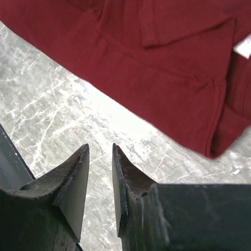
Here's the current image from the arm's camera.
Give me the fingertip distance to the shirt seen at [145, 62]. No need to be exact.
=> Roughly 18 cm.
